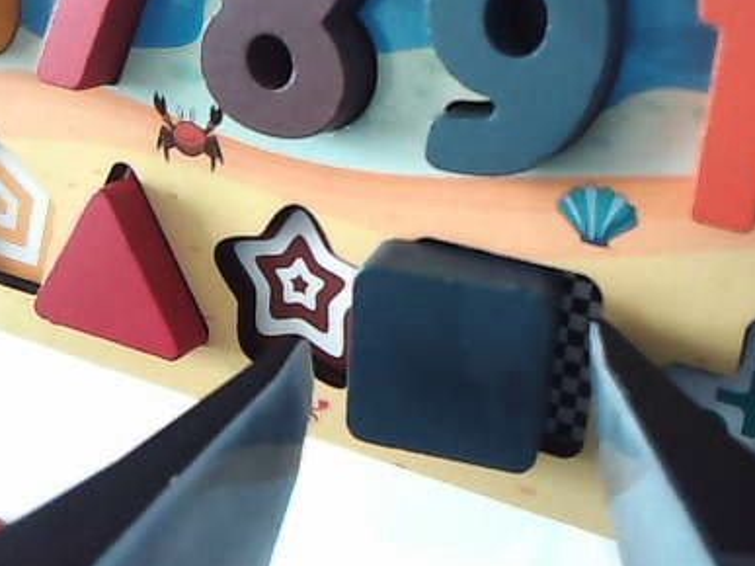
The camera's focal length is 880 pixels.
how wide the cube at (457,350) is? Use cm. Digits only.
3.2

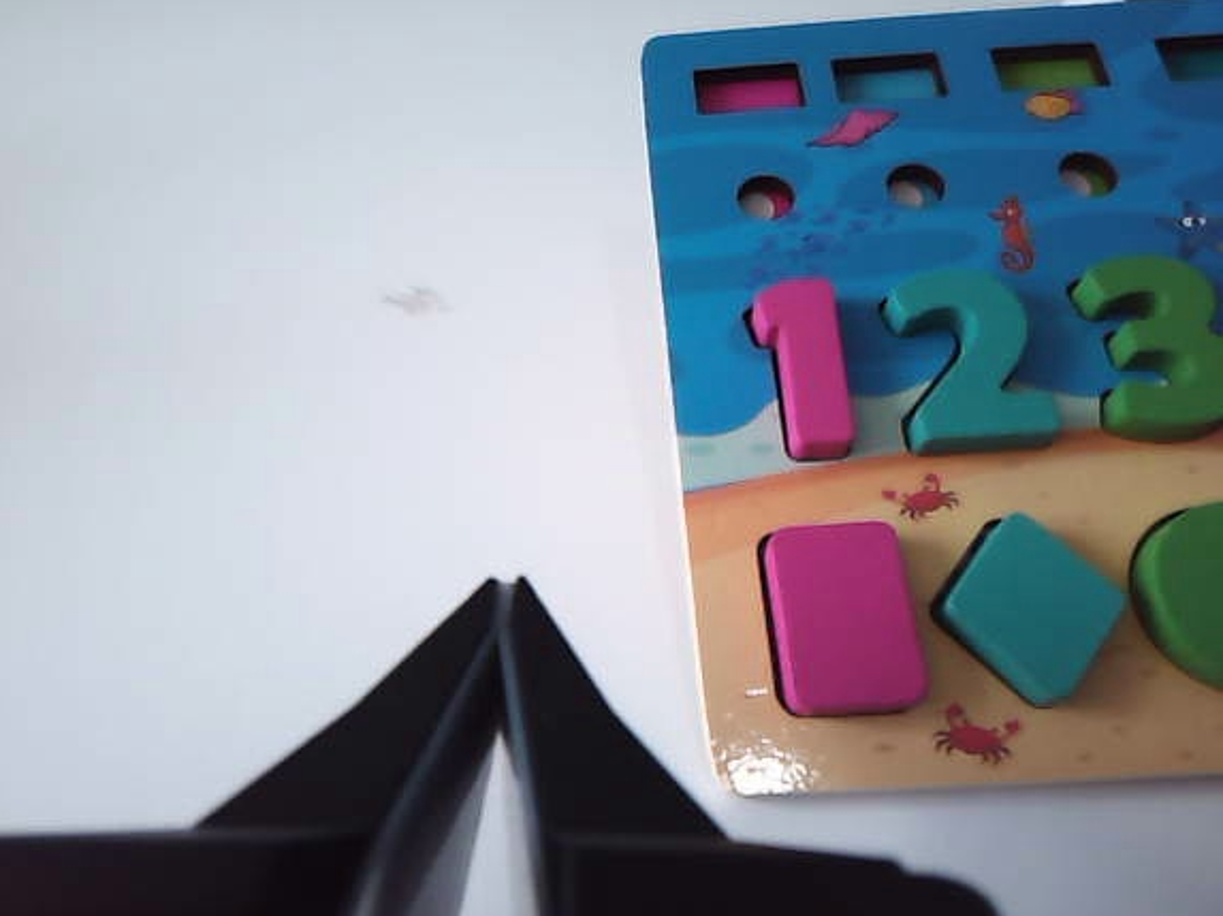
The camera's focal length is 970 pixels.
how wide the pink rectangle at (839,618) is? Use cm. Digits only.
2.7

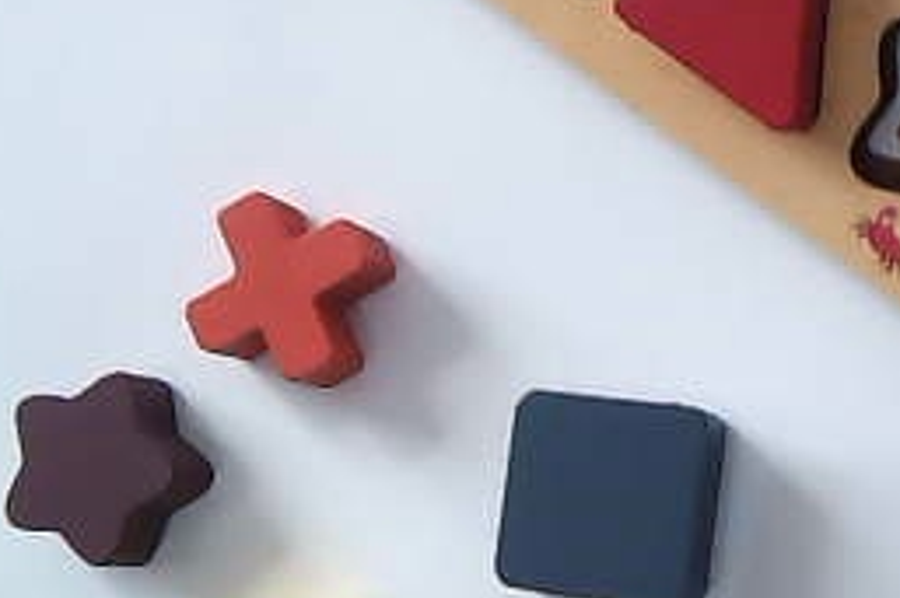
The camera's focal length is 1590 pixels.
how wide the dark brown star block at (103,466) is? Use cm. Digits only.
3.4

